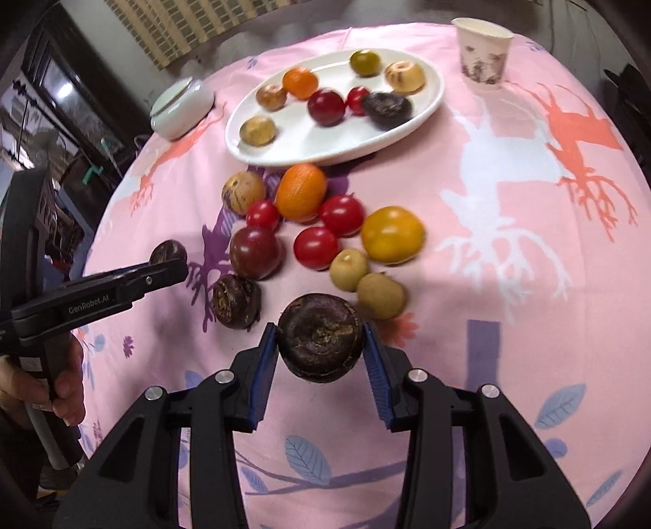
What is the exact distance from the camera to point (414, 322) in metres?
0.147

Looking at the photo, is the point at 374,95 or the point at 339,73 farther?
the point at 339,73

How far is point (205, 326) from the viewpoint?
0.198 meters

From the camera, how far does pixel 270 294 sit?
18.7 centimetres

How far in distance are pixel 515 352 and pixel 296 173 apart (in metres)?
0.196

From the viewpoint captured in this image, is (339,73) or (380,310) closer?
(380,310)

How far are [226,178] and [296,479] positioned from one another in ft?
0.982

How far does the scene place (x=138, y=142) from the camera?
2.985ft

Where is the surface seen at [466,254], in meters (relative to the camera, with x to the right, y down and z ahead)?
(0.097, -0.008, 0.150)

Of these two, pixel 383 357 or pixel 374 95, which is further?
pixel 374 95

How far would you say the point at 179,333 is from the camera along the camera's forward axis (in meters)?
0.206

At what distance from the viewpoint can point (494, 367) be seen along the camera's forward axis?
0.389 ft

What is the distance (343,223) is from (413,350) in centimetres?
9.5

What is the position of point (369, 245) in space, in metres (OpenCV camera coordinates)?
(0.029, -0.013, 0.152)

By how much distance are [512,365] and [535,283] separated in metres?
0.057

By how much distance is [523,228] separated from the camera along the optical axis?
137 mm

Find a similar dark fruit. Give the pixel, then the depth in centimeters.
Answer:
(320,342), 10.8 centimeters

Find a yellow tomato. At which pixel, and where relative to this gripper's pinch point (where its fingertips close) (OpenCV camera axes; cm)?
(393, 234), offset (4.0, -5.5, 1.3)

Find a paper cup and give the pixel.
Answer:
(482, 51)

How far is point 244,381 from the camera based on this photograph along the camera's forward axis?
7.6 cm
